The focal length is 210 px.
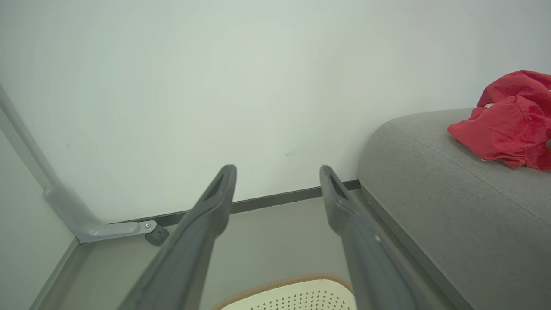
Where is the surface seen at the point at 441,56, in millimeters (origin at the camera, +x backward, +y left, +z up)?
(-625, -507, 328)

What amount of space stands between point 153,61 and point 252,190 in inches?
17.87

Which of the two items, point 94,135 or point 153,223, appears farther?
point 153,223

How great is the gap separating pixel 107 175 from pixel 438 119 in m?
0.93

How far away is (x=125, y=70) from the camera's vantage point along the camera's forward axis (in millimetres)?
448

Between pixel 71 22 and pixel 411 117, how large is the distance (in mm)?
848

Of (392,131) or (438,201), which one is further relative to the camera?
(392,131)

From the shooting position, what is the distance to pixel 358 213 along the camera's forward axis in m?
0.10

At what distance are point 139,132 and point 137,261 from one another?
0.37 meters

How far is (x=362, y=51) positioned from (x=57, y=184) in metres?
0.88

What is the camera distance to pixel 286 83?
55.6 cm

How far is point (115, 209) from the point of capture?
2.020 ft

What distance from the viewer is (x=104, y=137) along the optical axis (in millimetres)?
506

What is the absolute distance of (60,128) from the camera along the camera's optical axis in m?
0.47

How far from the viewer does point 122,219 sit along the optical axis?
2.101ft

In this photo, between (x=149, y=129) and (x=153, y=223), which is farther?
(x=153, y=223)

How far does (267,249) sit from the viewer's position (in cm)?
62.9

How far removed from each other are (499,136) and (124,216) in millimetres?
959

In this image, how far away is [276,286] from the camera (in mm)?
406

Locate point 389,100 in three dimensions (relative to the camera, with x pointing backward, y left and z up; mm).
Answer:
(-665, -361, 201)

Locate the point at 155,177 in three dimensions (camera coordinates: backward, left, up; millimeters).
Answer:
(-598, 350, -43)
